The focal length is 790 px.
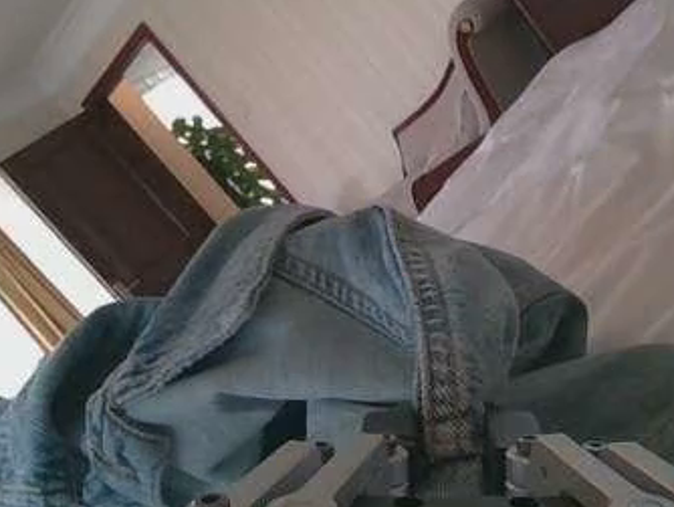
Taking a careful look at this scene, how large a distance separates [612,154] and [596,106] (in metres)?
0.211

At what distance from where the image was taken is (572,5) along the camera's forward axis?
3108 millimetres

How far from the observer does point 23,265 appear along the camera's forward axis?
5.392 meters

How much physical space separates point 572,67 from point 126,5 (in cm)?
397.2

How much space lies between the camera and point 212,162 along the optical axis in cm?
632.4

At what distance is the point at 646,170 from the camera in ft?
2.238

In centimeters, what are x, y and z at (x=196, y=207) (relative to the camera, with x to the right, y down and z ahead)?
(-95.1, -32.0, 554.5)

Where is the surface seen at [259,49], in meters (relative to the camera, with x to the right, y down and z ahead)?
(-0.435, -1.168, 4.566)

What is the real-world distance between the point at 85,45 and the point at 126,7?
1.511ft

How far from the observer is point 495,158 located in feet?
4.123

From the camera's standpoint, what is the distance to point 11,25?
15.136 feet

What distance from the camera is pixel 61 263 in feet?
16.897

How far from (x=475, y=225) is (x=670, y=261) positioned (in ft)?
1.435

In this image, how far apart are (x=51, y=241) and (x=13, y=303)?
2.192 feet

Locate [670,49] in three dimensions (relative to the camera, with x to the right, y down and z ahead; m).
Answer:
(0.431, -0.264, 0.981)

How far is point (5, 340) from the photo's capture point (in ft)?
17.614

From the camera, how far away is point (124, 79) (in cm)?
553.7

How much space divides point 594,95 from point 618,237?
439 millimetres
